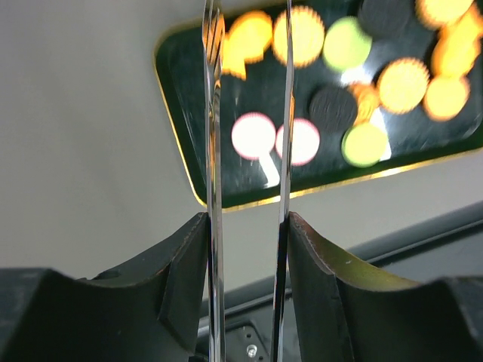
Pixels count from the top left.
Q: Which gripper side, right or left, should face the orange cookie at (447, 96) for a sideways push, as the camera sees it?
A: right
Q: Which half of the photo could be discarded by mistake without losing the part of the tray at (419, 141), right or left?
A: left
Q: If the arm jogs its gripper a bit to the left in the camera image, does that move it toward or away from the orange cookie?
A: away from
